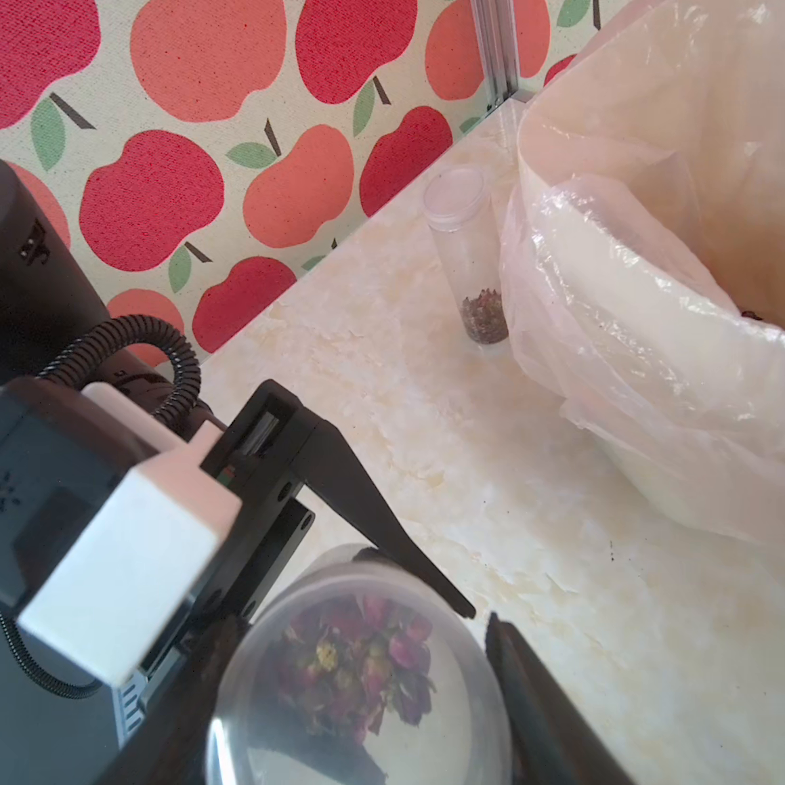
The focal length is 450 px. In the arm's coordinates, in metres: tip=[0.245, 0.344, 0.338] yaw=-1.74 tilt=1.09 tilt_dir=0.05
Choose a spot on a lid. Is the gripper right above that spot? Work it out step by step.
Lid: pixel (456, 196)
Spot straight below the gripper: (360, 651)
Error right in the picture ≈ 0.025 m
Error up in the picture ≈ 0.319 m
Picture right, in the arm's axes = (cos(yaw), sin(yaw)) = (cos(-1.74), sin(-1.74)) = (-0.168, -0.986)
Picture up, in the arm's axes = (-sin(yaw), cos(yaw)) = (0.986, -0.168)
Move = error right · picture right + error up · picture up = 0.025 · (-0.168, -0.986) + 0.319 · (0.986, -0.168) = (0.310, -0.078) m
New position = tip + move = (0.245, 0.344) + (0.310, -0.078) = (0.555, 0.266) m
Length of the move = √(0.310² + (-0.078)²) = 0.320 m
Lined up (within 0.02 m)? 0.320 ≥ 0.02, so no
